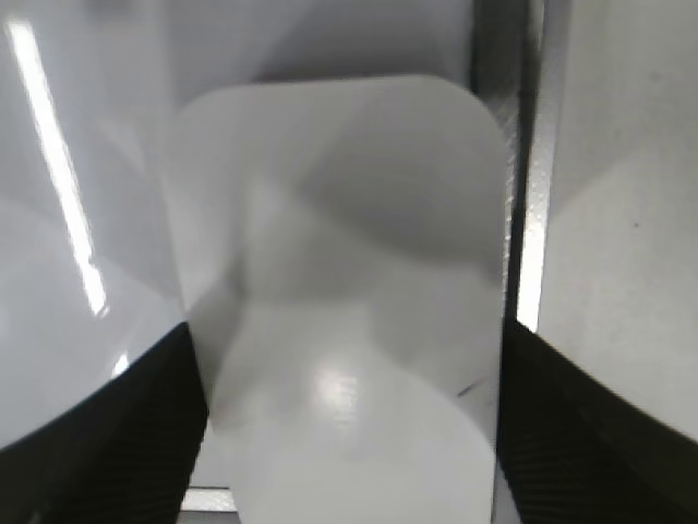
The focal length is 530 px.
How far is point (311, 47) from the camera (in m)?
0.115
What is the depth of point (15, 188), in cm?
13.8
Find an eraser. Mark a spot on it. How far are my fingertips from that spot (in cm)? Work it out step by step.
Where the fingertips would meet: pixel (346, 354), depth ≈ 12.1 cm
Eraser: pixel (338, 295), depth ≈ 9.9 cm
Ahead = object depth - fingertip depth = 9.9 - 12.1 = -2.2 cm
Right of the fingertips ≈ -0.1 cm
Down from the fingertips ≈ -1.6 cm
Total distance = √(ahead² + right² + down²) = √((-2.2)² + (-0.1)² + (-1.6)²) = 2.7 cm
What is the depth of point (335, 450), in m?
0.112
